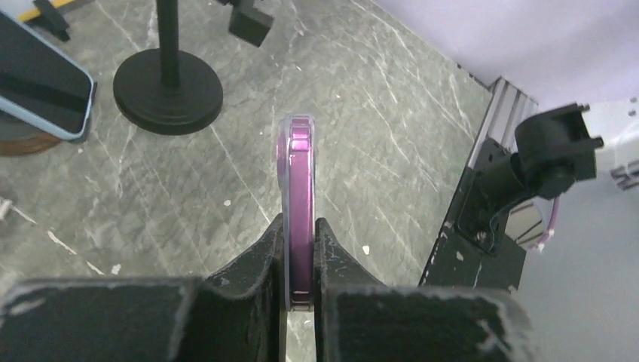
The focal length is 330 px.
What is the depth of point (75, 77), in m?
0.302
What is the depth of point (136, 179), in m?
0.313
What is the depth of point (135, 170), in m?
0.316
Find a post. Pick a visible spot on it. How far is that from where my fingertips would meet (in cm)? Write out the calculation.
Where the fingertips would meet: at (305, 221), depth: about 14.9 cm
Post: at (167, 87), depth: about 35.0 cm
Forward = object depth - fingertip depth = 35.0 - 14.9 = 20.1 cm
Right of the fingertips: about -15.7 cm
Down from the fingertips: about -12.1 cm
Total distance = sqrt(forward^2 + right^2 + down^2) = sqrt(20.1^2 + (-15.7)^2 + (-12.1)^2) = 28.2 cm
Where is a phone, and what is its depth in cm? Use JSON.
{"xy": [299, 173], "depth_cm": 10.7}
